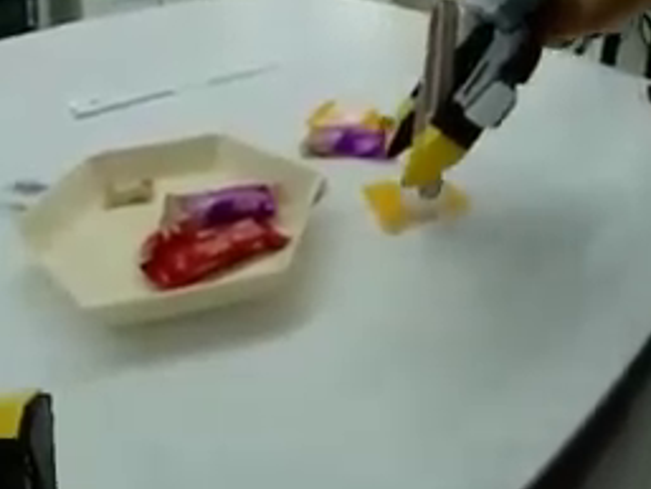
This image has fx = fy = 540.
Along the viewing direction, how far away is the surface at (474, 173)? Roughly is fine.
Around 45 centimetres.
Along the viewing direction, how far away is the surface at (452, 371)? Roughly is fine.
Around 27 centimetres.
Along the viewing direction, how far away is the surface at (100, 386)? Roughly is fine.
Around 26 centimetres.
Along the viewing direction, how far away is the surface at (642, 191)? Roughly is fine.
Around 42 centimetres.
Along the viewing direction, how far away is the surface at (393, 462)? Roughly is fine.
Around 23 centimetres.
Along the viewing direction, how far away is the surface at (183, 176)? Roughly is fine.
Around 43 centimetres.
